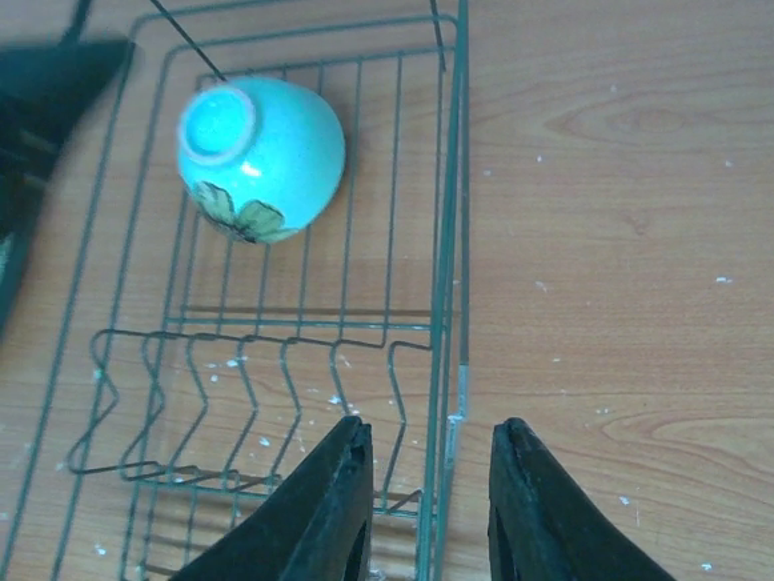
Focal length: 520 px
Operator: How far in front of the tool tip does the bowl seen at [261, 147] sit along the gripper's pointing direction, ignoring sideways offset (inches)? Digits only.
Robot: 9.3
Operator: Lateral offset direction of the bowl relative to the TCP: left or right?
Robot: left
Operator: Would lining up on the dish rack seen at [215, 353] mean heading right?
Robot: No
